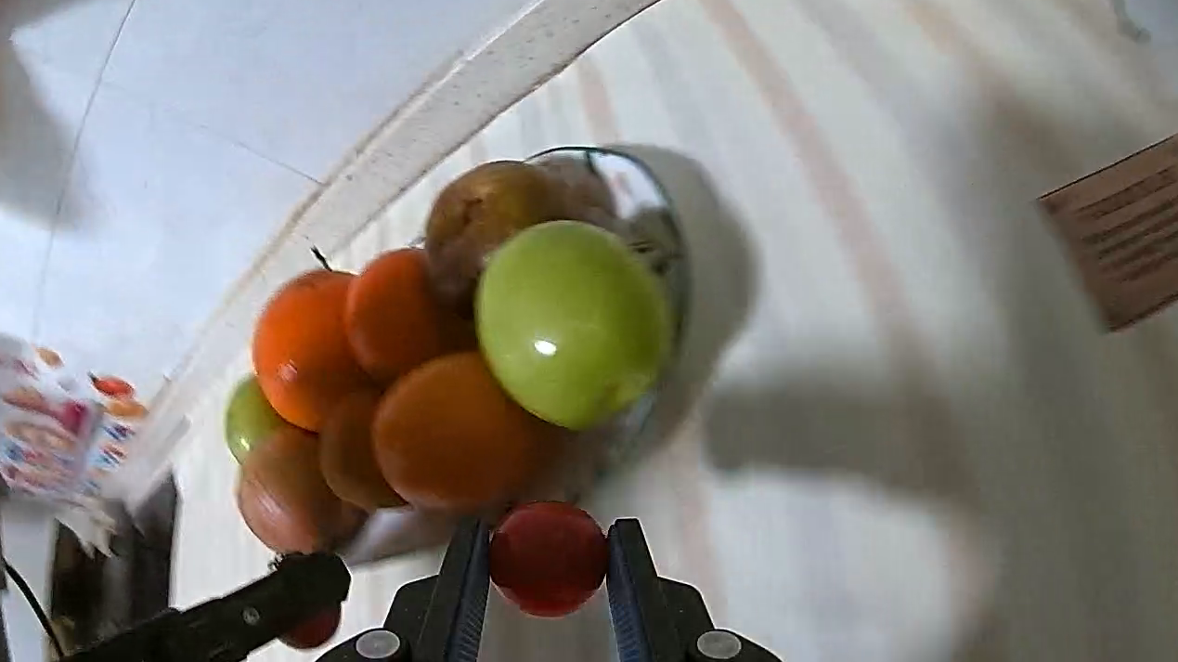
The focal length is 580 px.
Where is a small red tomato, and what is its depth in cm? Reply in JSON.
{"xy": [547, 560], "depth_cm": 12.1}
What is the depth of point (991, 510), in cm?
11.8
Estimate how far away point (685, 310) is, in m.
0.20
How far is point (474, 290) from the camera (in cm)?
20.0
